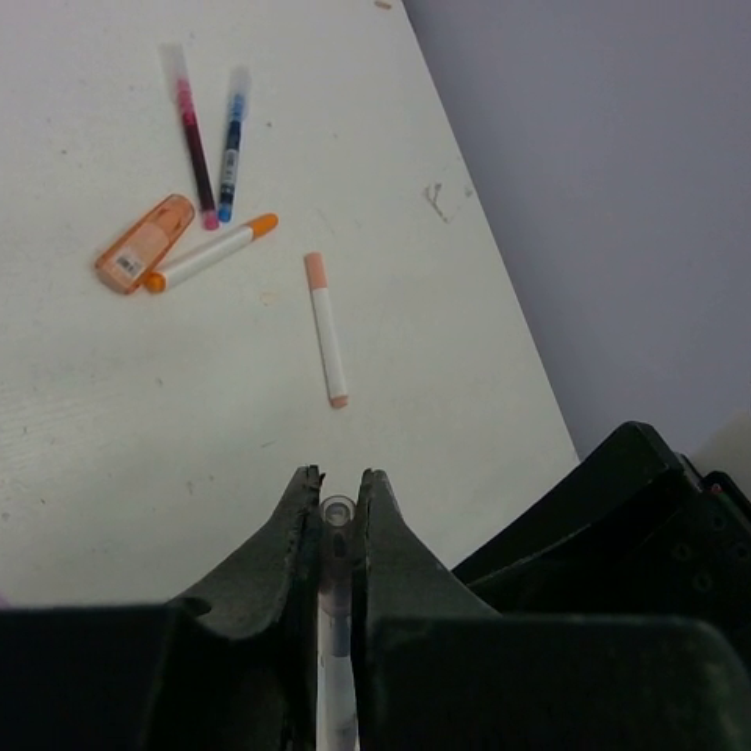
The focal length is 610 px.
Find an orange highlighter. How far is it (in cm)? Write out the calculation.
Location: (140, 249)
Edge pixels: (131, 226), (162, 257)
Apparent size = √((162 - 131)² + (257 - 226)²) = 44 px
Actual size ≈ 2.5 cm
Depth = focal length × actual size / apparent size = 610 × 2.5 / 44 = 34.7 cm
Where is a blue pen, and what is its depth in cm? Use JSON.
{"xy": [241, 77], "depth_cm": 48.3}
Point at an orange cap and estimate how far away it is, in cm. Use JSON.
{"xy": [265, 222], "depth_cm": 44.6}
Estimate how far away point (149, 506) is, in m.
0.340
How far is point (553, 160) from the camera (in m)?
0.694
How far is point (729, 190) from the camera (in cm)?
59.4
